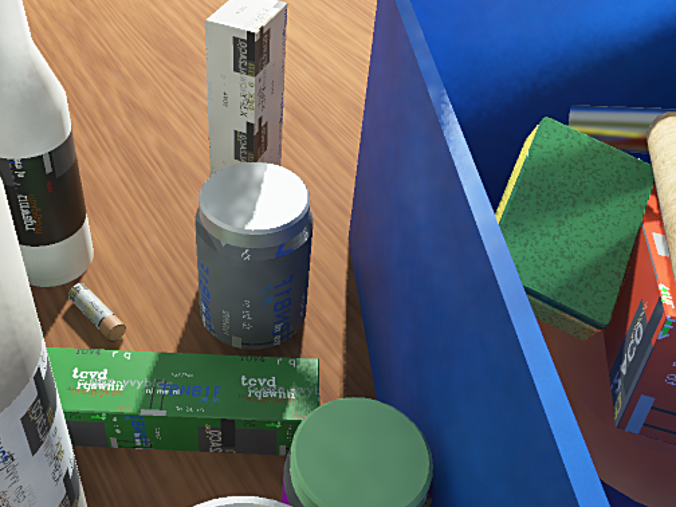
How far into the scene is the jar at (361,476), counting from the camera? (in metres) A rough figure will do.
Answer: 0.34 m
How far into the scene is the surface at (664,3), counting from the camera? (in metres) A rough figure will do.
Answer: 0.49 m
How far into the scene is the box at (184,400), counting from the camera? (in metres) A rough figure will do.
Answer: 0.44 m
How far into the scene is the bottle at (24,124), counting from the camera? (in metres) A rough figure will do.
Answer: 0.45 m
How far into the scene is the surface at (168,124), counting from the camera? (in metres) A rough figure will do.
Answer: 0.70 m
